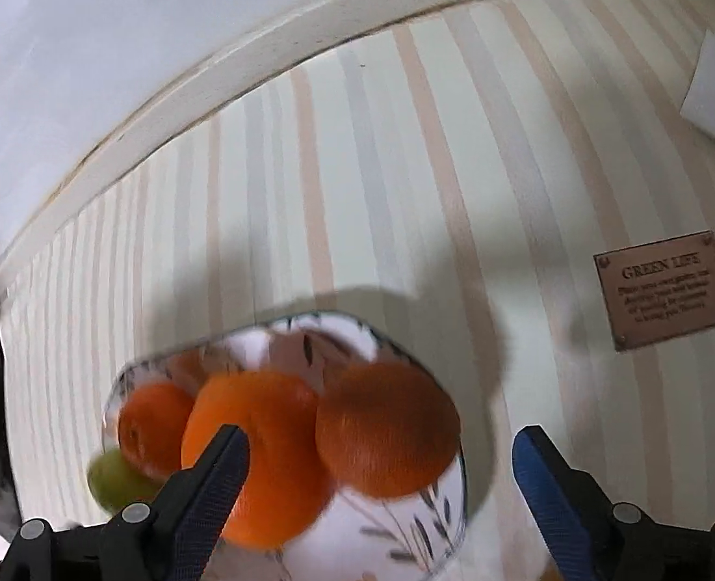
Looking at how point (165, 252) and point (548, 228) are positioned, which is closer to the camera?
point (548, 228)

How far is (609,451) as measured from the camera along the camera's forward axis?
0.15m

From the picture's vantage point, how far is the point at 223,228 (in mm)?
274

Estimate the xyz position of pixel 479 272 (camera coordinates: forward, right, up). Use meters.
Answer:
(0.195, 0.061, 0.009)

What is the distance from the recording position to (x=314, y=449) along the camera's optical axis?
5.75 inches

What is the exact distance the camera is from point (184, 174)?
308mm

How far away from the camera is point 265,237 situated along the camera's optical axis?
255 millimetres

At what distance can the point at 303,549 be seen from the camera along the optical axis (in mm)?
196

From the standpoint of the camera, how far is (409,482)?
0.12 meters

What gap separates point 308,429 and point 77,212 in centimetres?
42.4

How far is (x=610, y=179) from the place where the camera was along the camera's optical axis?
17.4cm

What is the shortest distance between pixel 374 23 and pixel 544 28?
4.78 inches

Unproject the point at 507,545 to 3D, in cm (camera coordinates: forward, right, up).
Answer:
(16.0, 7.4, -12.6)

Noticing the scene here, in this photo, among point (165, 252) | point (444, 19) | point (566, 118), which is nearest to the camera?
point (566, 118)

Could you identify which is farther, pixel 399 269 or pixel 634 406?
pixel 399 269

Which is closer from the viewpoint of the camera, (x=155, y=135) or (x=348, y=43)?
(x=348, y=43)

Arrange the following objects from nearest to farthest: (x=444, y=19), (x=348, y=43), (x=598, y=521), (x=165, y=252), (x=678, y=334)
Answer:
1. (x=598, y=521)
2. (x=678, y=334)
3. (x=444, y=19)
4. (x=348, y=43)
5. (x=165, y=252)

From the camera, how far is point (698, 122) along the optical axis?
0.505 feet

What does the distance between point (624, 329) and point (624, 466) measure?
0.218 feet

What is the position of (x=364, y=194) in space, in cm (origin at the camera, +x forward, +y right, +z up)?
(23.1, 0.4, 5.6)

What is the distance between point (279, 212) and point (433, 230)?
10.3cm

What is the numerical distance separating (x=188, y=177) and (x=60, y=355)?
0.863ft
